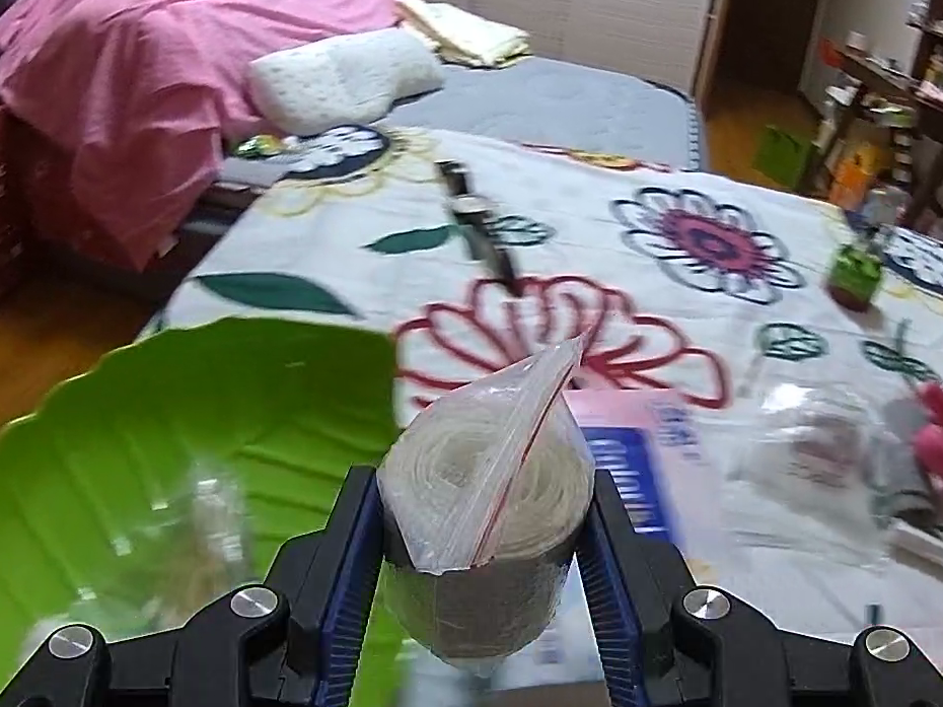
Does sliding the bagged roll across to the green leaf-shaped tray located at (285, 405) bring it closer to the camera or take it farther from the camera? farther
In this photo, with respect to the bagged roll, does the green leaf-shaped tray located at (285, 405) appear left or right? left
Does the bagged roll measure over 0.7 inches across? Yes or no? Yes.
